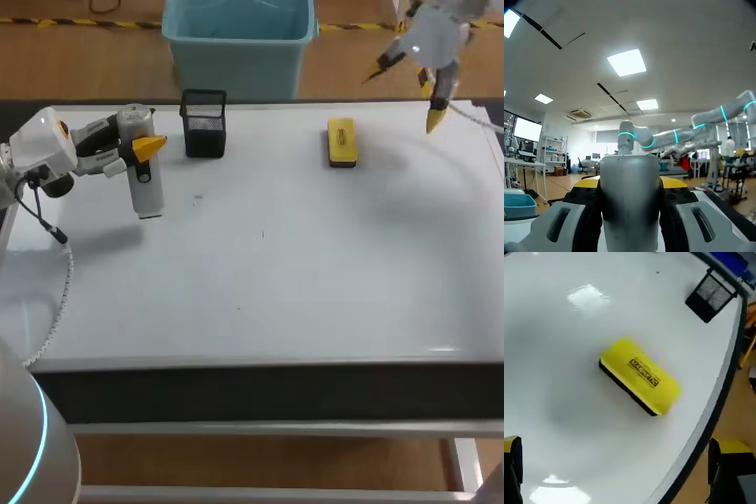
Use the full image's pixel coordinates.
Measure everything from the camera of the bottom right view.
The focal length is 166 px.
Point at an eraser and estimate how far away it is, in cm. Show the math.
Position in the image: (639, 376)
Edge pixels: (609, 347), (672, 406)
Size in pixels = √((672 - 609)² + (406 - 347)²) = 86 px
Real size ≈ 10.9 cm
Distance from the camera = focal length × real size / size in pixels = 166 × 10.9 / 86 = 21.0 cm
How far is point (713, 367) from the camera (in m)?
0.273
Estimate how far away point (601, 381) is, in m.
0.218
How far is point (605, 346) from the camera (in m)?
0.240
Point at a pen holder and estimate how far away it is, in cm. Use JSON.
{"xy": [711, 295], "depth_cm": 27.7}
